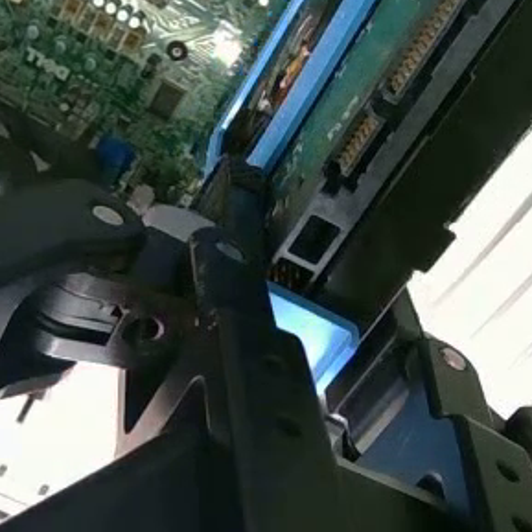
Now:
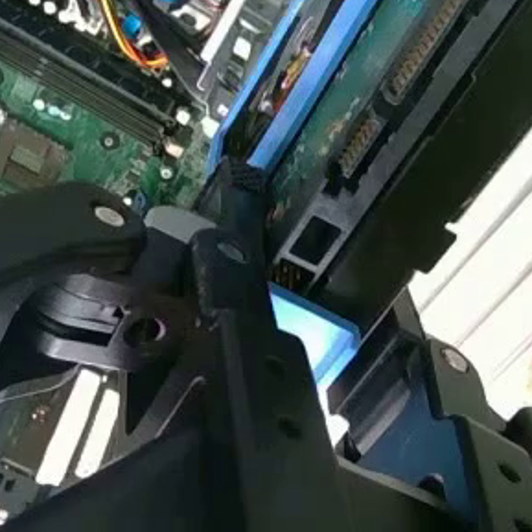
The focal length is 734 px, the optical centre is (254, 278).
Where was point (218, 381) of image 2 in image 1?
on the gripper
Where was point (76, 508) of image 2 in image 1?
on the gripper
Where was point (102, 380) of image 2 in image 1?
hidden
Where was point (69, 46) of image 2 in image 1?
out of view
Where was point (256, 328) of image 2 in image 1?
on the gripper
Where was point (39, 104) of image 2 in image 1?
out of view
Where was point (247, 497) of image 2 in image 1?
on the gripper
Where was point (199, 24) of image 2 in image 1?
out of view
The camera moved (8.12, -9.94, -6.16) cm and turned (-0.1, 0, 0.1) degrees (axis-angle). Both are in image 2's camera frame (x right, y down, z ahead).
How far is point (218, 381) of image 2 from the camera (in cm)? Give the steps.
Match in image 1: it moves with the camera, so can't triangulate
Depth ~ 8.6 cm
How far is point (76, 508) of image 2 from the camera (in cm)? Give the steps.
Match in image 1: it moves with the camera, so can't triangulate
Depth ~ 6.9 cm
